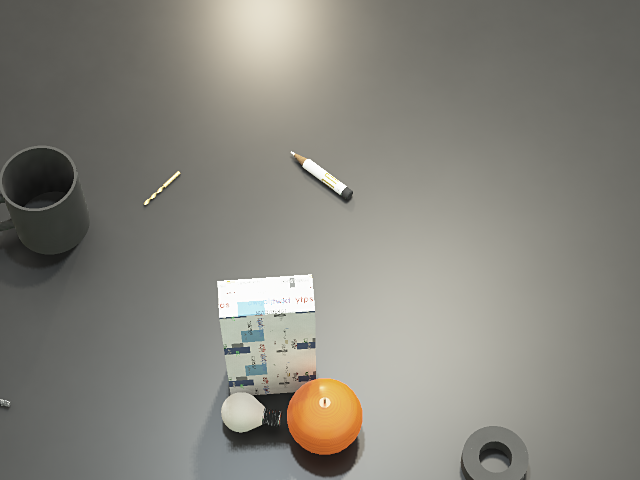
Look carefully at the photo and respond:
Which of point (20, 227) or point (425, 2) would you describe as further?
point (425, 2)

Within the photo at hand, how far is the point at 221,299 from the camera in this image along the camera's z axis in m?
1.224

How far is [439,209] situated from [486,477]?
311 millimetres

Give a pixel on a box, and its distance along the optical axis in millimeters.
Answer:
(268, 333), 1252 millimeters

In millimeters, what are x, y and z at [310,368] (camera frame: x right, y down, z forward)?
(-9, 124, 1326)

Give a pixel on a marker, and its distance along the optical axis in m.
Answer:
(324,176), 1.486 m

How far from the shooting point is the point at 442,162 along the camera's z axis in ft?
4.946

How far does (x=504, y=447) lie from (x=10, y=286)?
1.751 feet

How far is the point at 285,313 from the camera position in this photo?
4.000 ft

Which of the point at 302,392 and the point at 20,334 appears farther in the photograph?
the point at 20,334

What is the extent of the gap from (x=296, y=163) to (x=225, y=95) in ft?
0.401

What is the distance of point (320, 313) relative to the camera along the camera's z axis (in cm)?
141.6

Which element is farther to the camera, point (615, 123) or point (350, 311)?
point (615, 123)

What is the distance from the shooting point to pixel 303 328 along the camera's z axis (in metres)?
1.248

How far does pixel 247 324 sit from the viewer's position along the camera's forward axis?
1.232m

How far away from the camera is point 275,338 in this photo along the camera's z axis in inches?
49.68

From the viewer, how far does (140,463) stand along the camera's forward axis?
133.6 centimetres

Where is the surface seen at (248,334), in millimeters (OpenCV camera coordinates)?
(-65, 86, 1250)

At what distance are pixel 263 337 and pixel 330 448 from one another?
0.431ft
